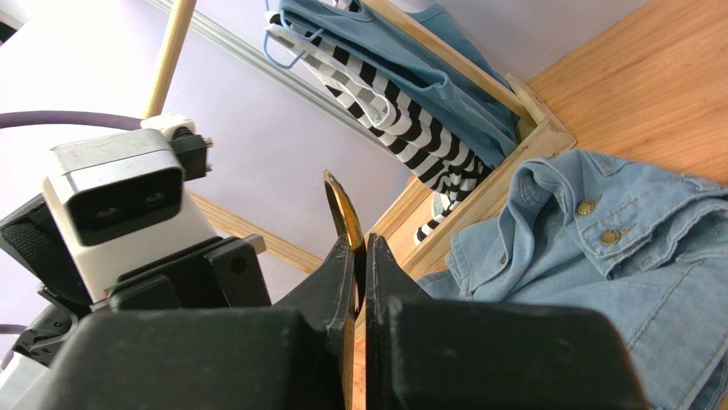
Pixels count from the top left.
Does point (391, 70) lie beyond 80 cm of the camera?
No
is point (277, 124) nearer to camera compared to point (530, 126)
No
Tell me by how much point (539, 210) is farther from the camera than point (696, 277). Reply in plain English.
By about 19.0 cm.
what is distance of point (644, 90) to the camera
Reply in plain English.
About 43.5 cm from the camera.
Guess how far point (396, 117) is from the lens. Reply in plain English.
Estimated at 41.8 cm.
